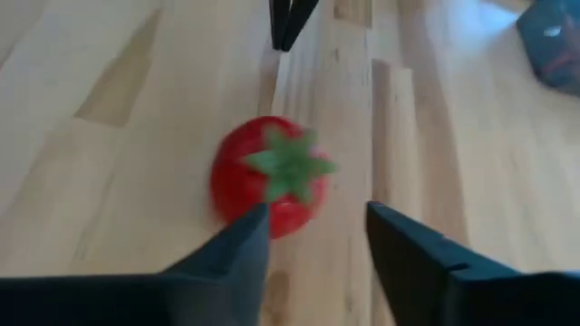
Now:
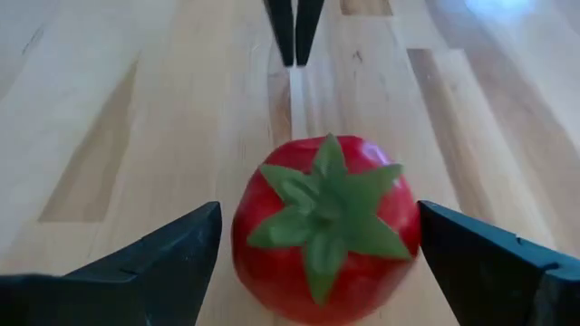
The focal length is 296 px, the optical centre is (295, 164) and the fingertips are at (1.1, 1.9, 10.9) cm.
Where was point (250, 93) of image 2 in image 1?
[247, 62]
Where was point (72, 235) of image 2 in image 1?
[98, 133]
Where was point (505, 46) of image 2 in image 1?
[442, 75]
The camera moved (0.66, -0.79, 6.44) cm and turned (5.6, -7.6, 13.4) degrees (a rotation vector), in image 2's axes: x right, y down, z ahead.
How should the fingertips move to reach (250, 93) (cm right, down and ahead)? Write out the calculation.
Same point in image 1: (247, 62)
Lens distortion: small
With the camera's turn undone = (247, 62) rotated by (-5.6, 7.6, -13.4) degrees = (269, 103)
Parallax in x = 269 - 250 = 19 px
Pixels from centre = 269 - 295 = -26 px
Depth = (focal length * move right - pixels from centre * move ahead) / parallax = (296 * 0.66 - (-26) * 6.44) / 19 = (195.36 - (-167.44)) / 19 = 362.8 / 19 = 19.1 cm
Right of the camera = (x - centre x) * depth / focal length = (250 - 295) * 19.1 / 296 = -2.9 cm
Down from the camera = (y - centre y) * depth / focal length = (93 - 164) * 19.1 / 296 = -4.6 cm
From the fingertips = (right, down, depth) - fingertips = (-2.9, -4.6, 19.1) - (1.1, 1.9, 10.9) = (-4.0, -6.5, 8.2) cm
Between the fingers? no
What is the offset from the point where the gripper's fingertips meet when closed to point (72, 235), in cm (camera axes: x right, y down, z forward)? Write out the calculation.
Same point in image 1: (98, 133)
Lens distortion: small
With the camera's turn undone = (98, 133) rotated by (-5.6, 7.6, -13.4) degrees = (151, 202)
Parallax in x = 151 - 72 = 79 px
Pixels from centre = 151 - 295 = -144 px
Depth = (focal length * move right - pixels from centre * move ahead) / parallax = (296 * 0.66 - (-144) * 6.44) / 79 = (195.36 - (-927.36)) / 79 = 1122.72 / 79 = 14.2 cm
Right of the camera ~ -10.9 cm
Down from the camera ~ 3.5 cm
From the fingertips = (right, down, depth) - fingertips = (-10.9, 3.5, 14.2) - (1.1, 1.9, 10.9) = (-12.0, 1.6, 3.3) cm
Between the fingers? no
